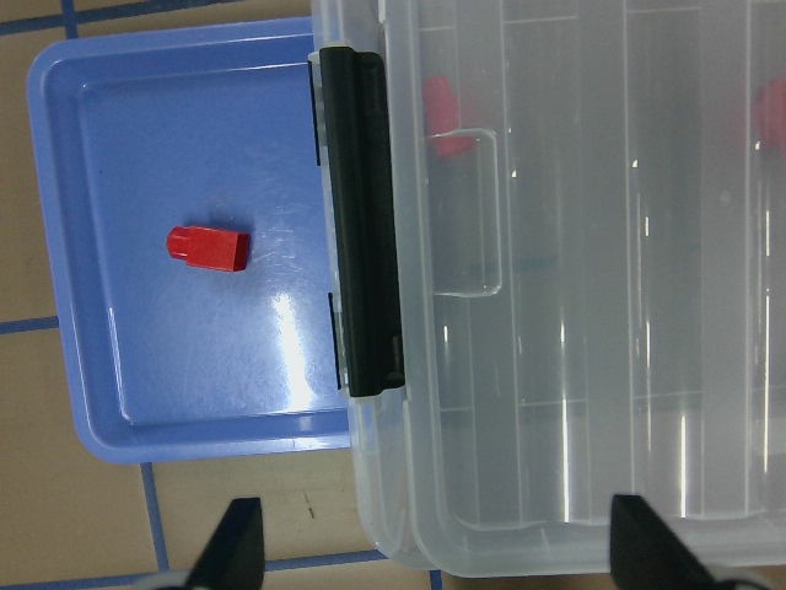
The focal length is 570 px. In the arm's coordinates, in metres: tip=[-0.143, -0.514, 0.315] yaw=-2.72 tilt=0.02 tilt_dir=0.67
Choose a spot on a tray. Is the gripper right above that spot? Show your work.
Tray: pixel (186, 407)
Spot straight below the gripper: (420, 325)
Error right in the picture ~ -0.198 m
Error up in the picture ~ -0.067 m
Picture right, in the arm's axes = (cos(yaw), sin(yaw)) = (cos(-2.72), sin(-2.72)) = (-0.912, -0.409)
Picture up, in the arm's axes = (-sin(yaw), cos(yaw)) = (0.409, -0.912)
Move = error right * picture right + error up * picture up = -0.198 * (-0.912, -0.409) + (-0.067) * (0.409, -0.912) = (0.153, 0.142) m
Goal = tip + move = (-0.143, -0.514) + (0.153, 0.142) = (0.010, -0.372) m
Length of the move = sqrt(0.153**2 + 0.142**2) = 0.209 m
Lined up (within 0.02 m)? 0.209 >= 0.02, so no
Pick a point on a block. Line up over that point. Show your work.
Block: pixel (210, 246)
Spot straight below the gripper: (420, 325)
Error right in the picture ~ -0.160 m
Error up in the picture ~ 0.068 m
Picture right, in the arm's axes = (cos(yaw), sin(yaw)) = (cos(-2.72), sin(-2.72)) = (-0.912, -0.409)
Picture up, in the arm's axes = (-sin(yaw), cos(yaw)) = (0.409, -0.912)
Move = error right * picture right + error up * picture up = -0.160 * (-0.912, -0.409) + 0.068 * (0.409, -0.912) = (0.174, 0.003) m
Goal = tip + move = (-0.143, -0.514) + (0.174, 0.003) = (0.031, -0.511) m
Length of the move = sqrt(0.174**2 + 0.003**2) = 0.174 m
Lined up already (within 0.02 m)? 0.174 >= 0.02, so no
